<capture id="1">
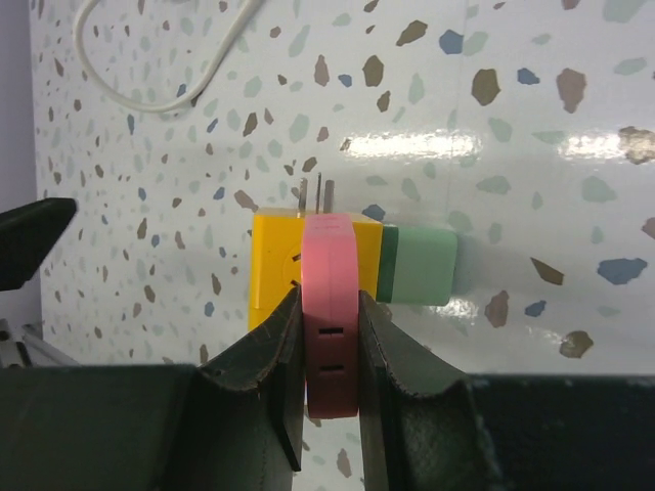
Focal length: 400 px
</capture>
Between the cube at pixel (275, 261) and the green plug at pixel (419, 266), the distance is 7 cm.
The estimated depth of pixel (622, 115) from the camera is 18 cm.
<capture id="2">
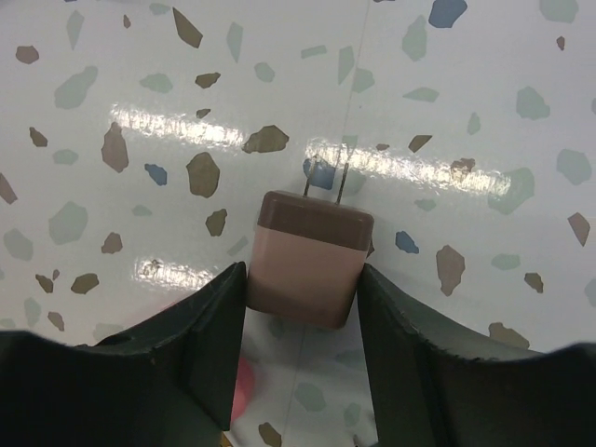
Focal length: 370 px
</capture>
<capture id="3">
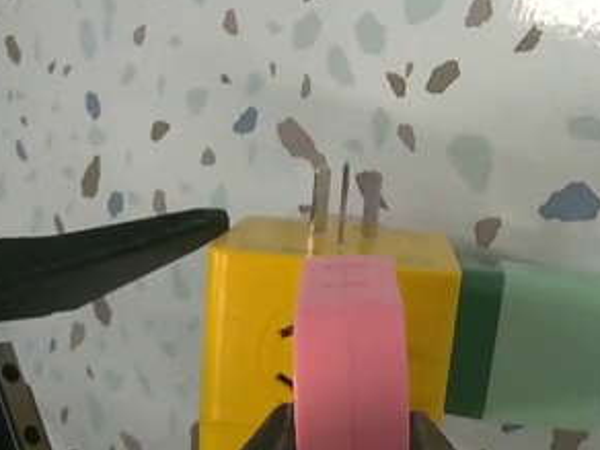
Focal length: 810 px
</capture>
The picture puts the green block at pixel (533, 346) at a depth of 20 cm.
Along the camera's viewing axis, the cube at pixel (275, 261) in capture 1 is 18 cm out.
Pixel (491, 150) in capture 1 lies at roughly 21 cm from the camera.
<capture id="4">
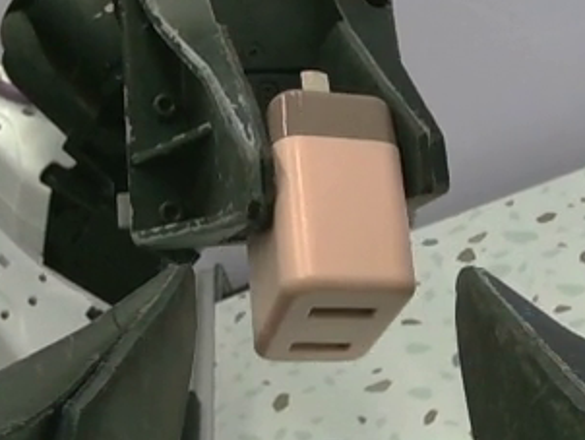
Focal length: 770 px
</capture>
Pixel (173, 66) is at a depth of 21 cm.
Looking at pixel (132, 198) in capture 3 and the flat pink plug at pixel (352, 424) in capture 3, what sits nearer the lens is the flat pink plug at pixel (352, 424) in capture 3.
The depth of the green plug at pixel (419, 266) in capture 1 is 21 cm.
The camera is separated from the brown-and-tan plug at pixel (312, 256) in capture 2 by 13 cm.
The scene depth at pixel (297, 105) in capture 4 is 15 cm.
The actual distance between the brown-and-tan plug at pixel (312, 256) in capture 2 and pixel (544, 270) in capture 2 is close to 10 cm.
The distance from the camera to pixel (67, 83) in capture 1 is 48 cm.
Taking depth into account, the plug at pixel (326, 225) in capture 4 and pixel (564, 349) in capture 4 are 5 cm apart.
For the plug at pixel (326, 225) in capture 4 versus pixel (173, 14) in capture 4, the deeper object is pixel (173, 14) in capture 4.
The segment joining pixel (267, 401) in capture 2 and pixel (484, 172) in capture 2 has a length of 14 cm.
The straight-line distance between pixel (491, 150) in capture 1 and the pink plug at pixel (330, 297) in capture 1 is 14 cm.
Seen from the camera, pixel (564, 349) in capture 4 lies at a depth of 10 cm.
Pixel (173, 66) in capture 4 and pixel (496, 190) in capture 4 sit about 62 cm from each other.
